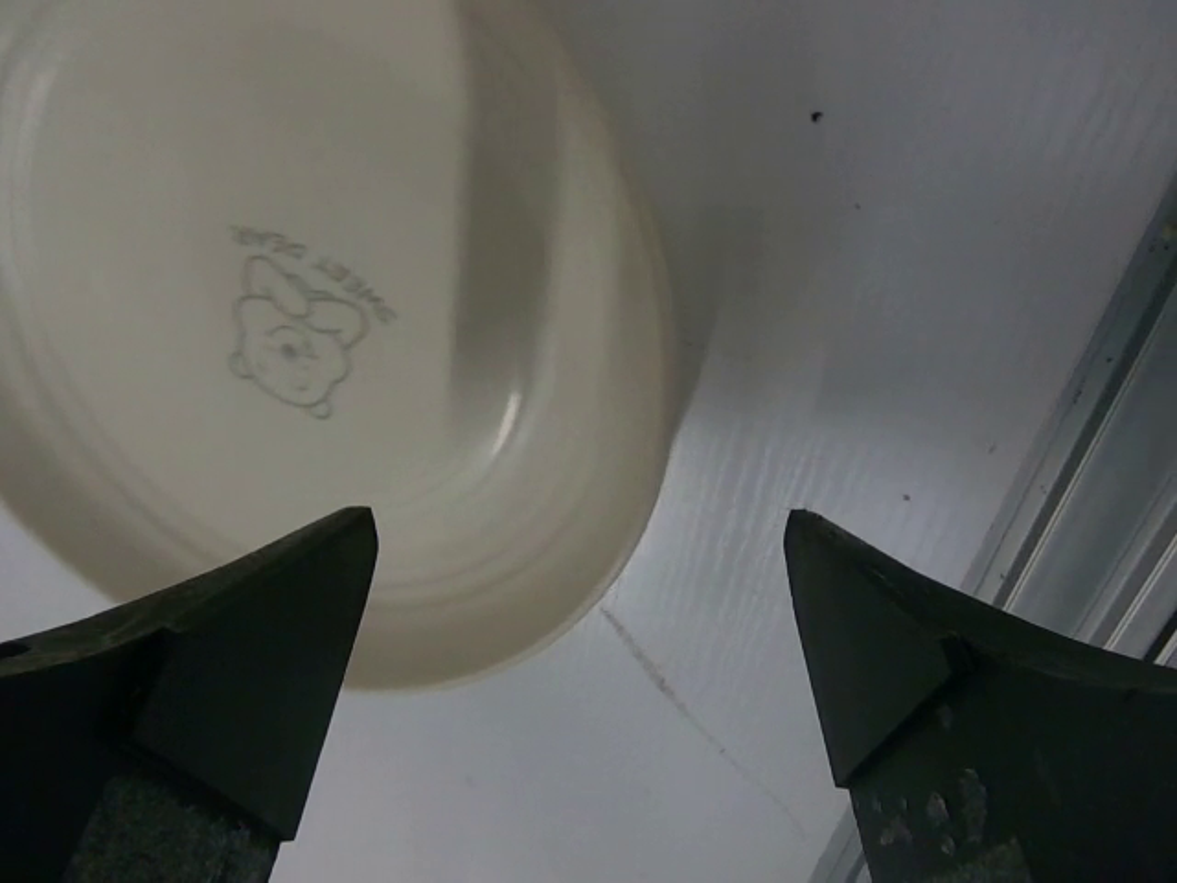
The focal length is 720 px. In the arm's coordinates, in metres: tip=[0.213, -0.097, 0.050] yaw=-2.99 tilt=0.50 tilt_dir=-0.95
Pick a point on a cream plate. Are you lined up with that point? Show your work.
Cream plate: at (331, 315)
Where the gripper would land: (614, 459)
Error right in the picture: about -0.074 m
Error up in the picture: about 0.033 m
Picture right, in the arm's axes = (cos(yaw), sin(yaw)) = (cos(-2.99), sin(-2.99)) = (-0.989, -0.151)
Picture up, in the arm's axes = (-sin(yaw), cos(yaw)) = (0.151, -0.989)
Move = error right * picture right + error up * picture up = -0.074 * (-0.989, -0.151) + 0.033 * (0.151, -0.989) = (0.078, -0.021) m
Goal = tip + move = (0.213, -0.097) + (0.078, -0.021) = (0.291, -0.118) m
Distance to move = sqrt(0.078^2 + (-0.021)^2) = 0.081 m
Lined up (within 0.02 m)? 0.081 >= 0.02, so no
